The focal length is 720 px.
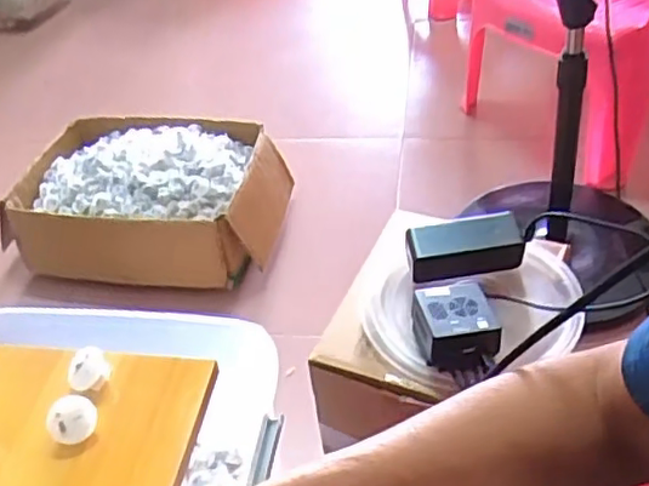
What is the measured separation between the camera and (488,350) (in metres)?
0.708

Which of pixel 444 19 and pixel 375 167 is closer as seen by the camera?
pixel 375 167

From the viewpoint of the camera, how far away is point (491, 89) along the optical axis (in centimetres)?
178.0

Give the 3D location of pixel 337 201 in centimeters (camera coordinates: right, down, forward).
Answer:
(2.5, -7.7, 134.3)

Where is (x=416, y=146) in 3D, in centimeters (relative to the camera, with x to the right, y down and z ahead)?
(18.9, -19.9, 146.4)

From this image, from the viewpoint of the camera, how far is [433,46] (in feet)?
5.816

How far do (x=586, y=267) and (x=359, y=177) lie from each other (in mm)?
457

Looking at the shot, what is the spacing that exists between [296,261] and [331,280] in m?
0.070

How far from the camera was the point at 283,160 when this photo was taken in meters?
1.322

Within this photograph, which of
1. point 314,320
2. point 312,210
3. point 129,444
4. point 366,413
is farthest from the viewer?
point 312,210

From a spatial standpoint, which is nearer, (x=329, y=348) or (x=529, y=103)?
(x=329, y=348)

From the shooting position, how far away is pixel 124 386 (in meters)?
0.549

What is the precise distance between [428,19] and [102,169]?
3.335ft

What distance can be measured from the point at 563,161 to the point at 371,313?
51.7 centimetres

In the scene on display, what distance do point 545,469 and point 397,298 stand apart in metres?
0.425

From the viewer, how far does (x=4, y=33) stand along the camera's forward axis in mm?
1876

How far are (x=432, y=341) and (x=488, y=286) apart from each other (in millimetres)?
132

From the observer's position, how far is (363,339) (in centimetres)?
78.2

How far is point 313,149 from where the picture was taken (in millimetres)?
1436

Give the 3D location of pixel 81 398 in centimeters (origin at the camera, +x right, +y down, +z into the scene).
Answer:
(-17.3, 11.1, 51.0)

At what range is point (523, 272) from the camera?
0.815m

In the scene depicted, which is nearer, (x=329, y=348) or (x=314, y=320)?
(x=329, y=348)

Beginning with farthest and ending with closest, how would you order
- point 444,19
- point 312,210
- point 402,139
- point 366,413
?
point 444,19, point 402,139, point 312,210, point 366,413
